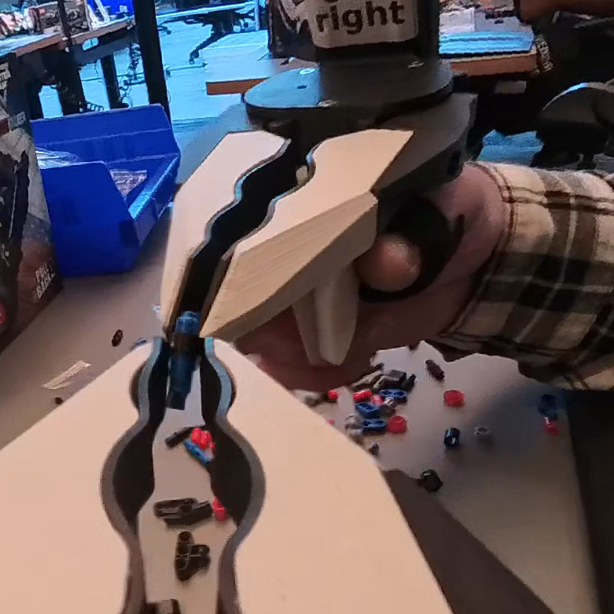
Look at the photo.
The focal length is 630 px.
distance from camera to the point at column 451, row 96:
24 cm
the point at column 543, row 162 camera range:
166 cm
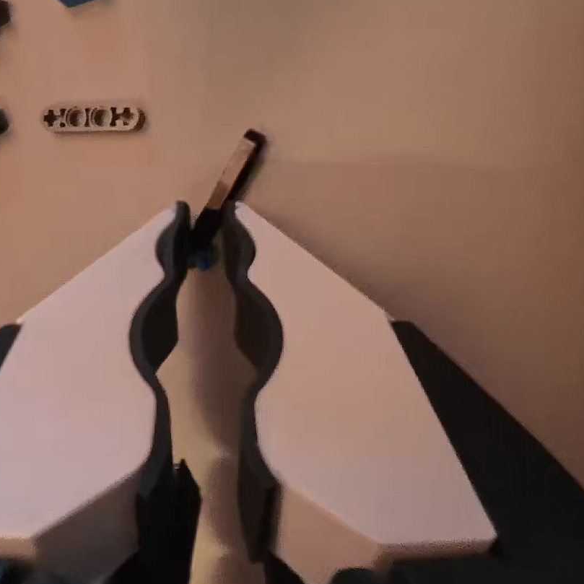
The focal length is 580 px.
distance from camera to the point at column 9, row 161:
16 cm
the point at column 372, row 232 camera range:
15 cm
